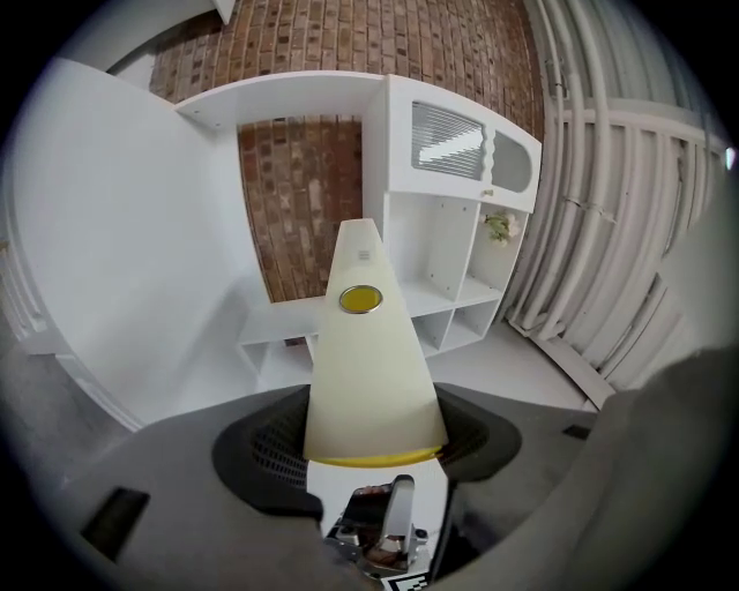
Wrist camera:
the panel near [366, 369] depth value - 95 mm
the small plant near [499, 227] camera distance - 588 mm
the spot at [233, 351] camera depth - 489 mm
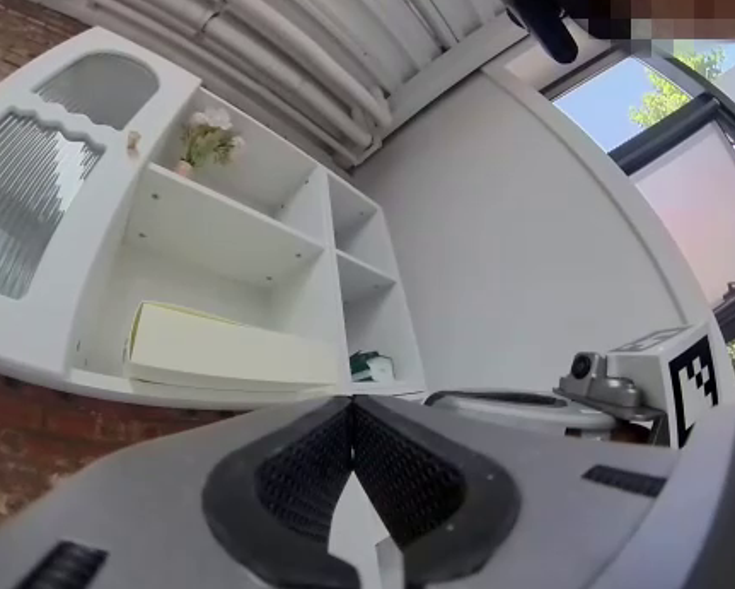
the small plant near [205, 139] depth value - 443 mm
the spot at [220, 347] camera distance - 239 mm
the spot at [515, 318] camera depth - 835 mm
